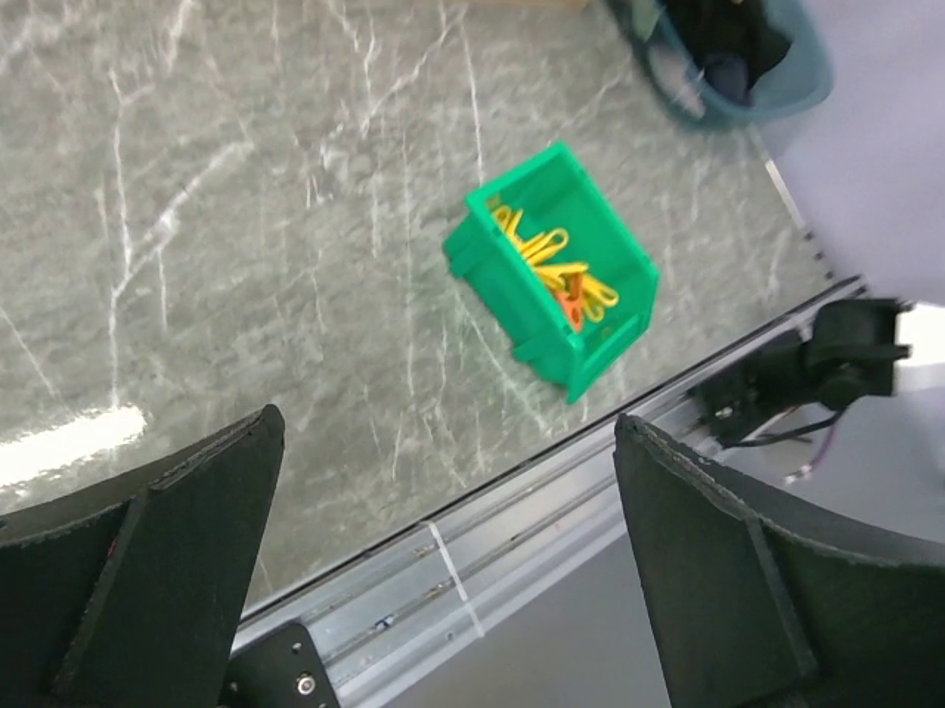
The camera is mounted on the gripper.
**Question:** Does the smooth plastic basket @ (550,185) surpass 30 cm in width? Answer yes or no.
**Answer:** no

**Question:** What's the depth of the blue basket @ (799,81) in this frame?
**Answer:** 71.3 cm

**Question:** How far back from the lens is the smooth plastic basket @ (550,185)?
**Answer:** 49.9 cm

